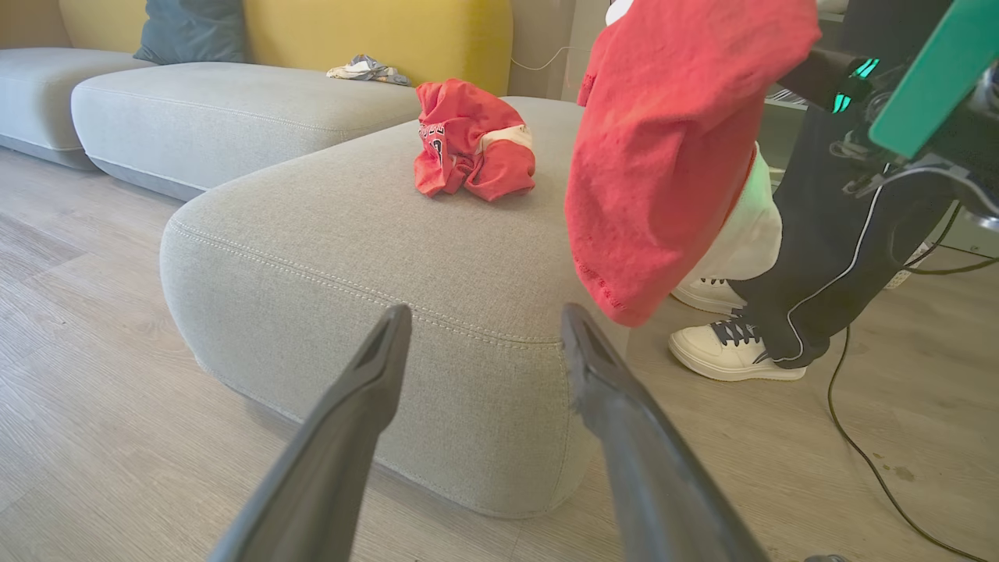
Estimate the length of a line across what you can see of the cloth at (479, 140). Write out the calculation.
True size ≈ 12.9 cm
Endpoints: (421, 138), (531, 142)
Apparent size = sqrt((531 - 421)^2 + (142 - 138)^2) = 110 px
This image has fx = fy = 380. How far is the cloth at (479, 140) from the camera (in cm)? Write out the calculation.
Depth = focal length * true size / apparent size = 380 * 12.9 / 110 = 44.6 cm
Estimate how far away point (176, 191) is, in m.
1.104
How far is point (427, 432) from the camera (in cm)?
36.6
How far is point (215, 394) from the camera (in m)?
0.638
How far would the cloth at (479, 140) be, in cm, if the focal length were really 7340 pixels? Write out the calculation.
Depth = focal length * true size / apparent size = 7340 * 12.9 / 110 = 860.8 cm
